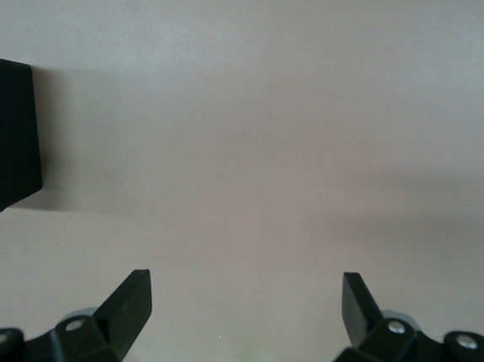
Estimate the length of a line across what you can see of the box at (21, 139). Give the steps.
Actual size ≈ 22.6 cm
Edges: (21, 63), (21, 199)
Size in pixels = 199 - 63 = 136 px
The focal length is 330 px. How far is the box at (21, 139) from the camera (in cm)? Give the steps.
Distance from the camera = focal length * actual size / size in pixels = 330 * 22.6 / 136 = 54.8 cm
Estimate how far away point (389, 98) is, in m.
0.522
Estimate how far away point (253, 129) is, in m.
0.547
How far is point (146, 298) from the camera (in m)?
0.148
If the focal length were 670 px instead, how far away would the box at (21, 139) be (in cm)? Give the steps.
Distance from the camera = focal length * actual size / size in pixels = 670 * 22.6 / 136 = 111.3 cm
